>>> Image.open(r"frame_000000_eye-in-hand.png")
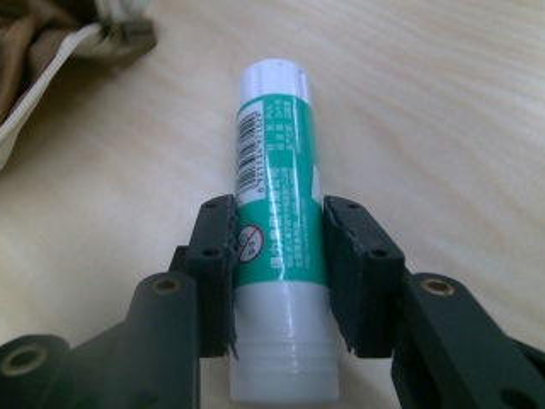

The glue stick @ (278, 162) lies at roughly 3.8 inches from the camera.
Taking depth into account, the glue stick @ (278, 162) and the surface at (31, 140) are 4.1 inches apart.
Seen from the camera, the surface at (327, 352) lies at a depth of 3.2 inches.
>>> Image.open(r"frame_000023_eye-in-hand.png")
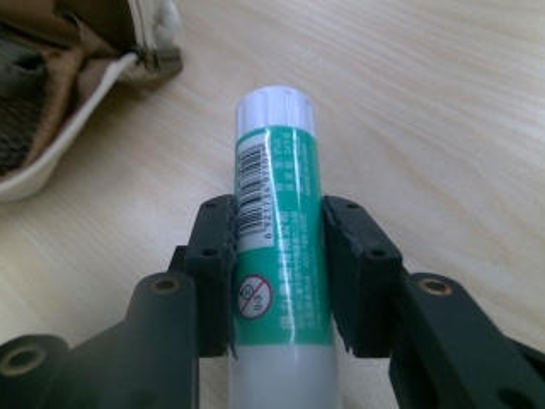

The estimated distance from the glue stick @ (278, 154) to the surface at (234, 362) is 2.0 inches.
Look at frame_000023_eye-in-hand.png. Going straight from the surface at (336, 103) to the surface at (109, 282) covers 4.6 inches.
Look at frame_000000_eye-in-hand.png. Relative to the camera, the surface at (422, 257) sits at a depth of 4.7 inches.
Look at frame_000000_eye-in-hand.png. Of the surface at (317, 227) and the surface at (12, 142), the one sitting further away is the surface at (12, 142).
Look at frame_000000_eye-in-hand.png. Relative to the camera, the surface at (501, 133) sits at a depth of 5.5 inches.
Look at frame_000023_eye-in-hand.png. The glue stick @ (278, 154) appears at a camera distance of 3.9 inches.
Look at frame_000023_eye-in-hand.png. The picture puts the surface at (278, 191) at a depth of 3.7 inches.
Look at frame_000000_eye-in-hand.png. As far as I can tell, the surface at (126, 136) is 5.4 inches from the camera.
